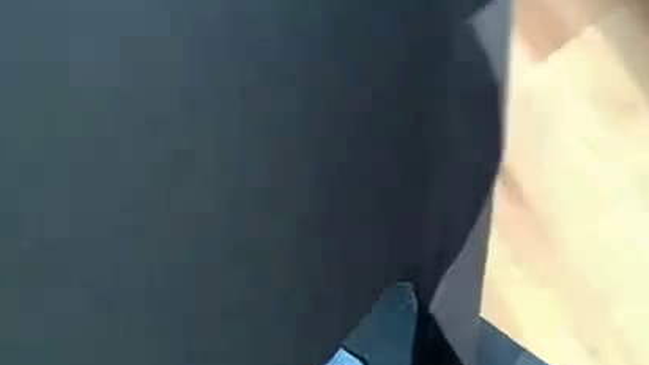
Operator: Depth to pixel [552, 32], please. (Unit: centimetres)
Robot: I'd say 18 centimetres.
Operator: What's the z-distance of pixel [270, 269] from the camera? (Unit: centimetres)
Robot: The camera is 17 centimetres from pixel [270, 269].
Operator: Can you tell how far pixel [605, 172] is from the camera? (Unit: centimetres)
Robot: 18 centimetres, roughly.
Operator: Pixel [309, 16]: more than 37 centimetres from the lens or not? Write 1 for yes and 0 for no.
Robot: 0
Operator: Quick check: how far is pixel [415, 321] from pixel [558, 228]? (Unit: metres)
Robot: Straight line: 0.11 metres.
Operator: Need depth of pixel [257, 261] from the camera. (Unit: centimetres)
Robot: It's about 17 centimetres away.
